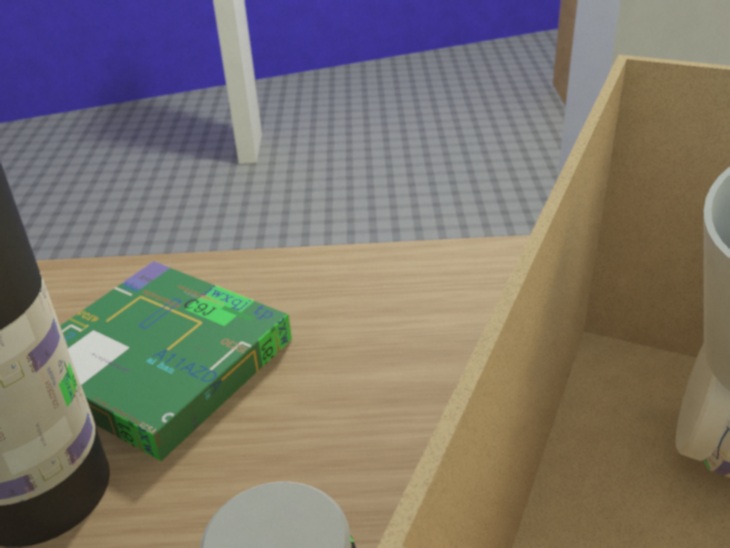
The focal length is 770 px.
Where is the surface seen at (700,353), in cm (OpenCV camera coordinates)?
(21.1, 5.0, 48.6)

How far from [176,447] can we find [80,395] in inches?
3.39

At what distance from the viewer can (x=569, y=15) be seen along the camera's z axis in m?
2.438

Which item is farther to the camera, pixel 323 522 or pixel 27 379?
pixel 27 379

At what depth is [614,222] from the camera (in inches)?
21.12

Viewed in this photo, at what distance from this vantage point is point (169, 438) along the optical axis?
0.515 metres

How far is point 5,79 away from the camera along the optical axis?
8.460 ft

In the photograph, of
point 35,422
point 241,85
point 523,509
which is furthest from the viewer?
point 241,85

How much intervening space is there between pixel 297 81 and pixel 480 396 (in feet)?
8.825

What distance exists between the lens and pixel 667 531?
1.484 ft

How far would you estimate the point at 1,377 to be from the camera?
399 mm

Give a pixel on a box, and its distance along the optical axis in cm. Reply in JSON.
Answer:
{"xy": [168, 353], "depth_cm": 56.4}

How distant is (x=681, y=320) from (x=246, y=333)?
31.7 centimetres

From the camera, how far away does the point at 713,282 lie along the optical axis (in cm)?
36.4

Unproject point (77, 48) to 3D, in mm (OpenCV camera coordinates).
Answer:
(-967, -756, 2599)

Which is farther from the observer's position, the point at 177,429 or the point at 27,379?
the point at 177,429

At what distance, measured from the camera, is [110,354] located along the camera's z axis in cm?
56.6

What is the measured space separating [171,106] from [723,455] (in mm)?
2529
